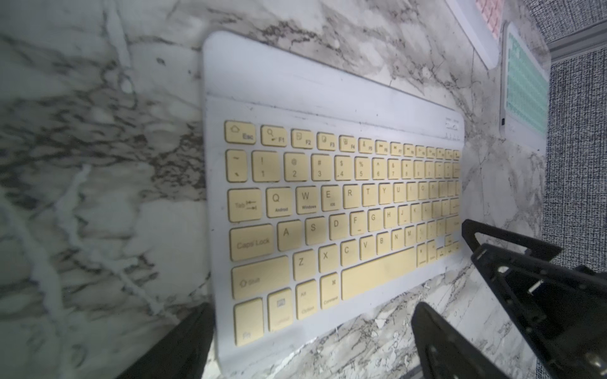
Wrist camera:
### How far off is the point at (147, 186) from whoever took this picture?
About 8.1 cm

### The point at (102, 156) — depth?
About 7.4 cm

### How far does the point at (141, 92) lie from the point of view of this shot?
About 7.9 cm

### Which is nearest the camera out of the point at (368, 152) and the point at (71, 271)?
The point at (71, 271)

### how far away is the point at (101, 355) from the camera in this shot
About 7.5 cm

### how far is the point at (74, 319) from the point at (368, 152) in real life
About 15.5 cm

